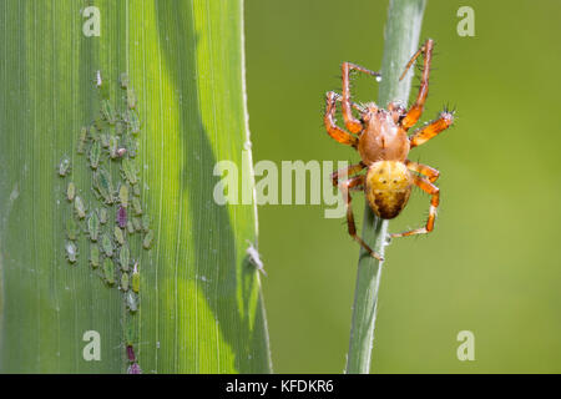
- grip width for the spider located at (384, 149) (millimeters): 8
